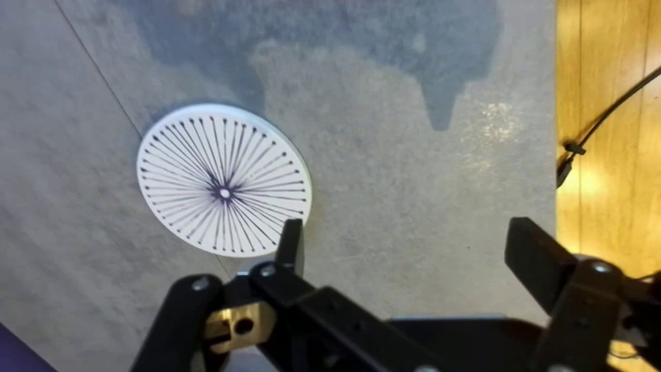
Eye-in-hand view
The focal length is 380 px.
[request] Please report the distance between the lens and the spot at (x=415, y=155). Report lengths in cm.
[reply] I'd estimate 21.1 cm.
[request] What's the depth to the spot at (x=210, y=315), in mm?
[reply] Estimated at 97 mm.
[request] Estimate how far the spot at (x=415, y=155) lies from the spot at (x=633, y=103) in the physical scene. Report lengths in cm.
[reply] My estimate is 100.1 cm.
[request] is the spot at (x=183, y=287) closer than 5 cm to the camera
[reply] nope
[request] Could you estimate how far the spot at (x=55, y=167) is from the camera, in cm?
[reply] Somewhere near 23.6 cm.
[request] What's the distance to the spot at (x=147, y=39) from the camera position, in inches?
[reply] Somewhere near 7.4 in.
